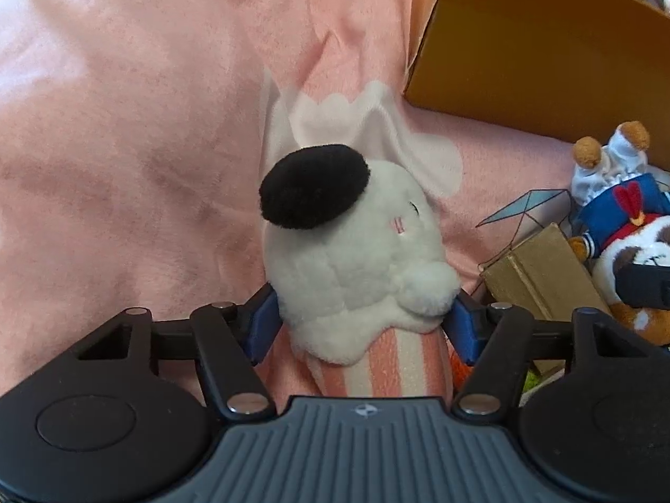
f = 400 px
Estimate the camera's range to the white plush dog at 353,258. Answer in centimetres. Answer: Somewhere near 12.4 cm.
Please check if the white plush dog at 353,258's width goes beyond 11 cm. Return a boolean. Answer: false
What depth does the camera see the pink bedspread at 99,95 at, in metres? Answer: Its depth is about 0.112 m.
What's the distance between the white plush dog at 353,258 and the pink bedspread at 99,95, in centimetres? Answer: They're about 10.5 cm apart.
